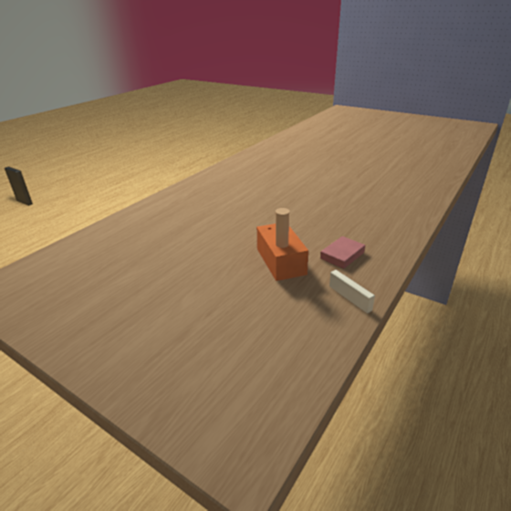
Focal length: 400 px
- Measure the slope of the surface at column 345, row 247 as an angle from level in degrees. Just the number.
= 0
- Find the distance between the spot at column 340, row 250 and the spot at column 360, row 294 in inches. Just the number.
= 5
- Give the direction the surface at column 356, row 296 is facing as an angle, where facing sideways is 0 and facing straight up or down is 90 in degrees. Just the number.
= 1
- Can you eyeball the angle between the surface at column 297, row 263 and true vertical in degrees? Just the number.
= 0
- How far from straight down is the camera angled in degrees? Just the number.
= 57
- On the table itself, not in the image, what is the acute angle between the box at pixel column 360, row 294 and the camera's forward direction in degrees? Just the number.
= 33
